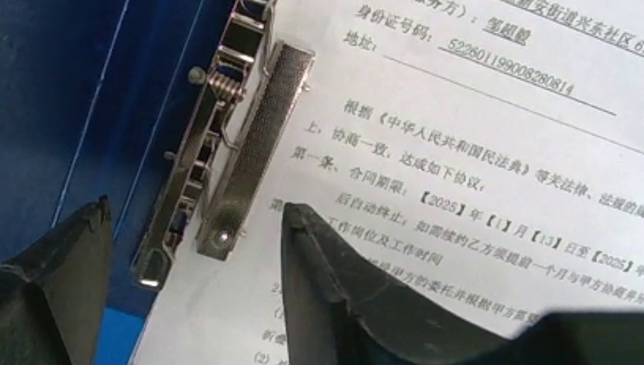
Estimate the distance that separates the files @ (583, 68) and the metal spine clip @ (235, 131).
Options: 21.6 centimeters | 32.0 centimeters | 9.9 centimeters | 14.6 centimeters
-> 9.9 centimeters
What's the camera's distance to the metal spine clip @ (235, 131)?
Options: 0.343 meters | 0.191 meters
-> 0.191 meters
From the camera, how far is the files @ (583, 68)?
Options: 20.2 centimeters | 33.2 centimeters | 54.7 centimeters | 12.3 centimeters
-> 20.2 centimeters
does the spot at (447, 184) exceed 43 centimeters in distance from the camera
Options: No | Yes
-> No
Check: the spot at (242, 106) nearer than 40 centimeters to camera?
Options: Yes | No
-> Yes
